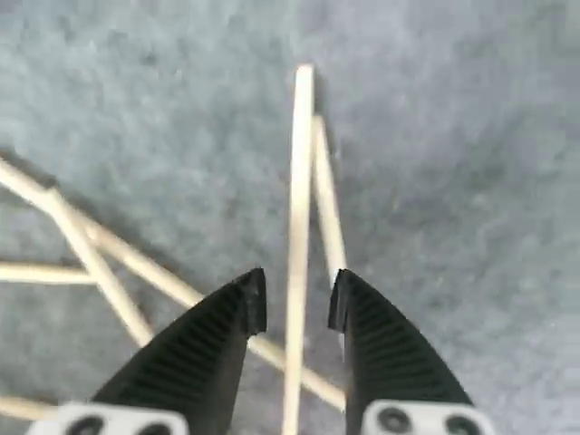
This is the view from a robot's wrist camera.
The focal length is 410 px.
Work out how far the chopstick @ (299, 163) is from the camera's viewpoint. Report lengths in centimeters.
Approximately 13.2 centimeters
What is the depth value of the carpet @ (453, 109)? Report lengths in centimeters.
Approximately 13.1 centimeters
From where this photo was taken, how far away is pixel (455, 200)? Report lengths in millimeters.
Approximately 144 millimeters
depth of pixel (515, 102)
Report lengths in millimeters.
Approximately 132 millimeters
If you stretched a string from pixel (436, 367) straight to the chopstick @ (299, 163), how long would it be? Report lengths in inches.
Approximately 2.8 inches
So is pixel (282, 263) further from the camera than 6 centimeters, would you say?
Yes
